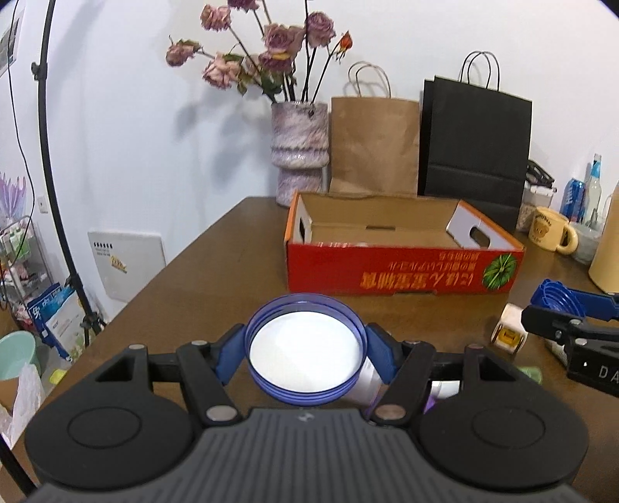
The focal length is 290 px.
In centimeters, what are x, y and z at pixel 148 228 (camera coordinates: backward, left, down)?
(-89.4, 55.3, -10.5)

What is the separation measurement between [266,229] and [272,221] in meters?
0.045

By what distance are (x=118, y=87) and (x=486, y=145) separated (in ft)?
3.506

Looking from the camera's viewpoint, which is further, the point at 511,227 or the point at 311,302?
the point at 511,227

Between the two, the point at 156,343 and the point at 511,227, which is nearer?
the point at 156,343

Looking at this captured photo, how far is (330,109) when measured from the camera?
2.062 feet

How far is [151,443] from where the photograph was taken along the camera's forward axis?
0.043 m

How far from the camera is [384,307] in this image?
1.085ft

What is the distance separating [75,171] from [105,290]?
54.9 cm

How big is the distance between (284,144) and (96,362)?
524 mm

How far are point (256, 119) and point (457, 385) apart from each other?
0.718 meters

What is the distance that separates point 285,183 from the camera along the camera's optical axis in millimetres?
641

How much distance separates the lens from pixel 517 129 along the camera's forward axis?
0.470m

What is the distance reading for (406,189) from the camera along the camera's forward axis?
2.040 ft

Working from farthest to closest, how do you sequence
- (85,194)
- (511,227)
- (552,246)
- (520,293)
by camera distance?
1. (85,194)
2. (511,227)
3. (552,246)
4. (520,293)

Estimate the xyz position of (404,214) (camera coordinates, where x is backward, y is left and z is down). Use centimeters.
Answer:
(-53.4, -18.8, -8.6)

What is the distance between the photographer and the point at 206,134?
2.359 feet

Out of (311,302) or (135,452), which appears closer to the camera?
(135,452)

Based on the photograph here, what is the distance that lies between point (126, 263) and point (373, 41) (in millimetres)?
1109

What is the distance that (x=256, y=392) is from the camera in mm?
223

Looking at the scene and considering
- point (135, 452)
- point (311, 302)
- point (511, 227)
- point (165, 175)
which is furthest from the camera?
point (165, 175)

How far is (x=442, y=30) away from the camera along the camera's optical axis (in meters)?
0.485

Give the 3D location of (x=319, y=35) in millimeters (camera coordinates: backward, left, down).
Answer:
(-408, -22, -404)
